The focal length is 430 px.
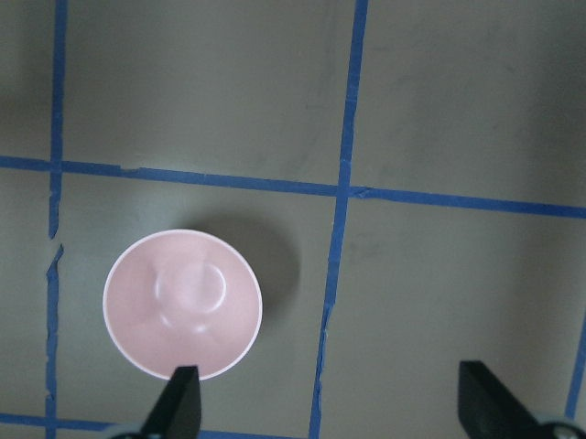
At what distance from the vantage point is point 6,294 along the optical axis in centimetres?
37.3

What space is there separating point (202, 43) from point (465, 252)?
284 mm

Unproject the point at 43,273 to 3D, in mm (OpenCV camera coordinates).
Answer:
(-219, 46, 371)

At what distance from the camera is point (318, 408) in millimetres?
391

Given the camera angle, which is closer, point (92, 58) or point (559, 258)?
point (92, 58)

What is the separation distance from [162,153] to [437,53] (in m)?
0.242

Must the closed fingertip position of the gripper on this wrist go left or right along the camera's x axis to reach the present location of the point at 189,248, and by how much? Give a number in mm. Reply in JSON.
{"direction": "left", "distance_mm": 98}

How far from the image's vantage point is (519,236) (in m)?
0.370

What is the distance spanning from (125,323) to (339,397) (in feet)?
0.655

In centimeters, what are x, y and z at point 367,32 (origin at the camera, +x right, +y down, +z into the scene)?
(6.0, -15.4, 34.6)

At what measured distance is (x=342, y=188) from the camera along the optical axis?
14.31 inches

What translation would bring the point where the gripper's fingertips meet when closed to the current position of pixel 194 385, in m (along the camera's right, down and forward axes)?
(-0.045, -0.004, -0.022)

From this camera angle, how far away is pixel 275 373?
38.7cm

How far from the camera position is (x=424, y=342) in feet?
1.255

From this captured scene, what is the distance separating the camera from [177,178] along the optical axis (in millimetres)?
361

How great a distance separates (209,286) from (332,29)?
24.0cm

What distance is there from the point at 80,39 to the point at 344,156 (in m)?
0.236

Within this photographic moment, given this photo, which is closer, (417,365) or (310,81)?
(310,81)

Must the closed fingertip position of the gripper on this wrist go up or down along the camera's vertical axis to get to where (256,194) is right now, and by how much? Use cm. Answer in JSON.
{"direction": "up", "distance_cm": 8.1}

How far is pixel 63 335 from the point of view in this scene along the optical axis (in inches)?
14.94

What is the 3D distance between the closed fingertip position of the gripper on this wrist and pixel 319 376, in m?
0.241

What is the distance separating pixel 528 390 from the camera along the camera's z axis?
1.280 feet

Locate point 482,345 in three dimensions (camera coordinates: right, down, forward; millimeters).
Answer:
(170, 112, 383)

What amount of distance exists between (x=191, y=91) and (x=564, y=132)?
1.035ft
